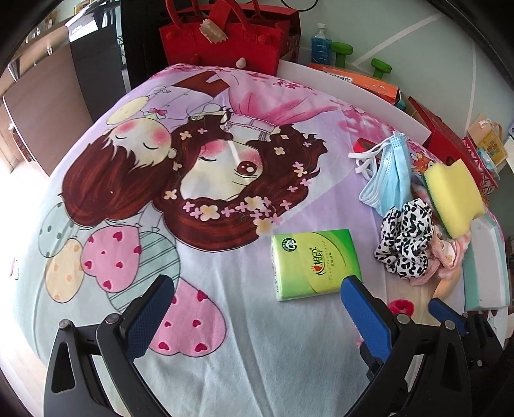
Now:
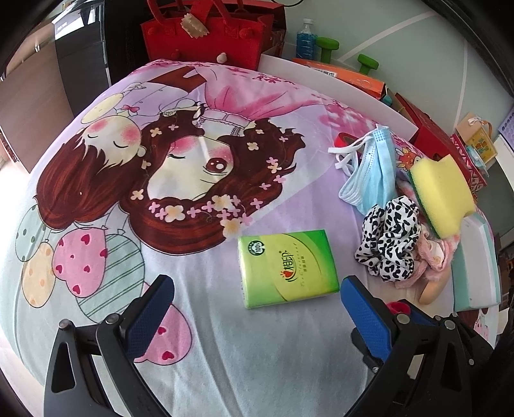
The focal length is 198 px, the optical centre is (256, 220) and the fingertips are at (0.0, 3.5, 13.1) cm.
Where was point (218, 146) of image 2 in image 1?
[247, 150]
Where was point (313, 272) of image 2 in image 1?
[339, 267]
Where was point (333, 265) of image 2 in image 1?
[356, 260]
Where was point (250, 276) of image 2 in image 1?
[283, 271]
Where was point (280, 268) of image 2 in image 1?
[311, 263]
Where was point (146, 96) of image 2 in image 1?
[173, 100]
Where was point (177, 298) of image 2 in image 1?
[212, 291]
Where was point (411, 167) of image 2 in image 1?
[425, 172]
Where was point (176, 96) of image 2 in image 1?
[202, 100]
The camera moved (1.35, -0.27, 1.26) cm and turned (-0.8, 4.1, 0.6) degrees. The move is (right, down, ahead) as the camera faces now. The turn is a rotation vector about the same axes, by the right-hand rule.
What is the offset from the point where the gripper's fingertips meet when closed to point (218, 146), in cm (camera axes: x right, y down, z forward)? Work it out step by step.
Same point in image 1: (247, 150)
Lens distortion: too large to triangulate
Depth ~ 18.6 cm
Right of the camera ~ -3.8 cm
Down from the camera ~ -7.5 cm
From the fingertips = (right, down, depth) - fingertips = (-3.8, -7.5, 18.6) - (0.0, 3.5, 13.1) = (-3.8, -11.0, 5.5) cm
If I closed now, would that point be between the fingertips? no
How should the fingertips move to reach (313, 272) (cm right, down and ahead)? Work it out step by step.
Same point in image 1: (339, 267)
Lens distortion: too large to triangulate
Depth ~ 12.0 cm
Right of the camera ~ 3.7 cm
Down from the camera ~ 3.3 cm
From the fingertips = (right, down, depth) - fingertips = (3.7, 3.3, 12.0) - (0.0, 3.5, 13.1) = (3.7, -0.2, -1.1) cm
If I closed now, would that point be between the fingertips? maybe
